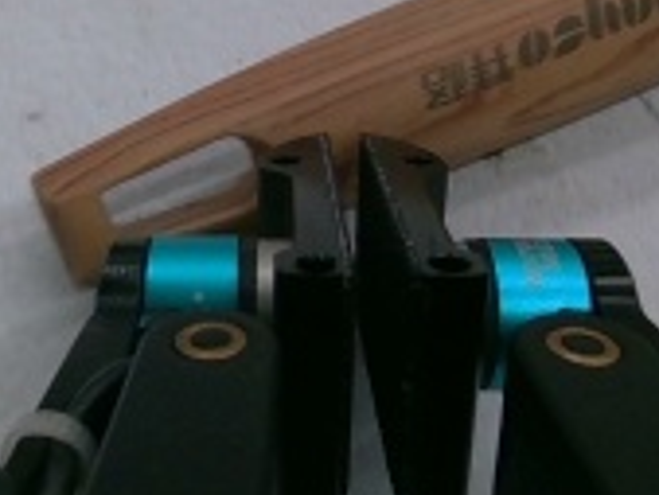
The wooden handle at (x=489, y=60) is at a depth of 10.7cm.
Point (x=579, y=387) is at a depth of 6.7cm.
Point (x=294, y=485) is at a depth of 8.0cm.
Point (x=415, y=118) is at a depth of 10.1cm.
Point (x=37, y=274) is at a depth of 10.8cm.
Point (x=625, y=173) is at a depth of 12.5cm.
